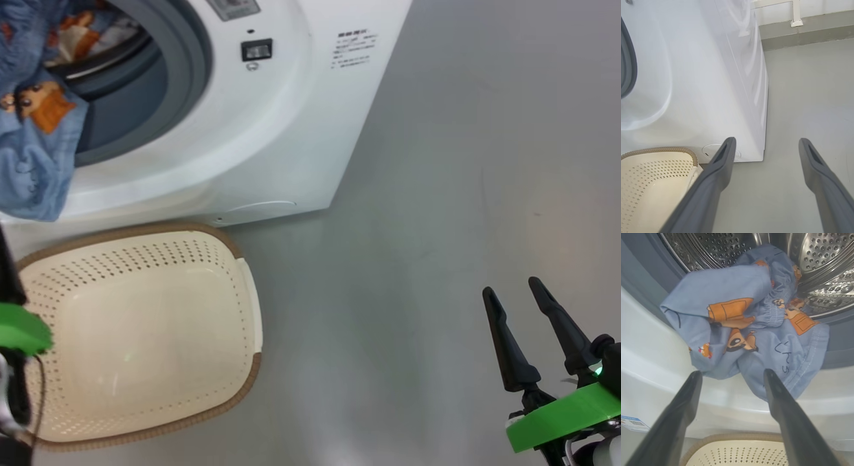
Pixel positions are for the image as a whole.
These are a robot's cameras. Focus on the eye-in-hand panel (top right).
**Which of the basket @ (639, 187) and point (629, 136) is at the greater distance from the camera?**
The basket @ (639, 187) is further.

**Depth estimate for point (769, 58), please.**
That's 87.2cm.

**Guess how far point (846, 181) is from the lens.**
Point (846, 181) sits about 35.1cm away.

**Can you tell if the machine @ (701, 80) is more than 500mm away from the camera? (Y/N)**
N

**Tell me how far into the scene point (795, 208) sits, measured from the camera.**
35.8cm.

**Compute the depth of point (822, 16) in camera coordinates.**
Around 86.7cm.

